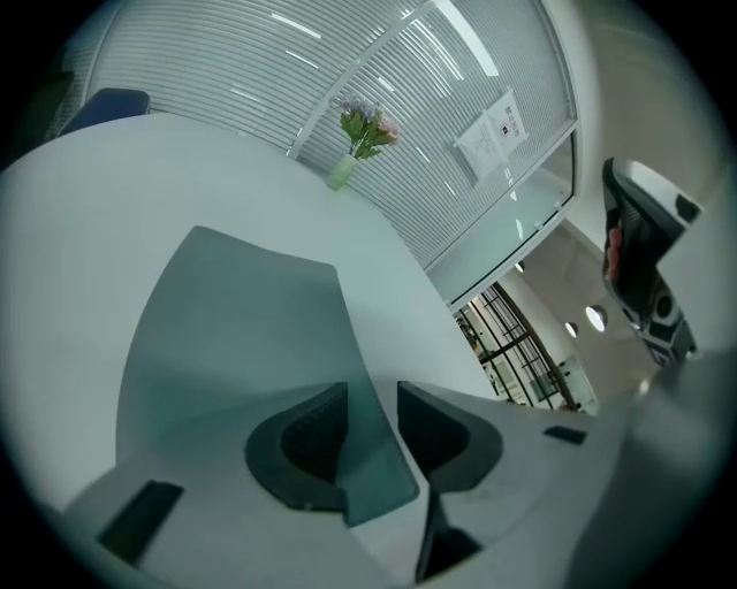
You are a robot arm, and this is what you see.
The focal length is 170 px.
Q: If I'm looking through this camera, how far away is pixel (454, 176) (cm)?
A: 76.7 cm
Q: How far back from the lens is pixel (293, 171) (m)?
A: 0.413 m
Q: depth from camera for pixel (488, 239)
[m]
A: 1.319 m
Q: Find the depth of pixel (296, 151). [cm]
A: 51.5 cm
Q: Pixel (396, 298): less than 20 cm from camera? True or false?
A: false
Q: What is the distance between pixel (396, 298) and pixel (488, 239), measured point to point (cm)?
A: 153.3 cm
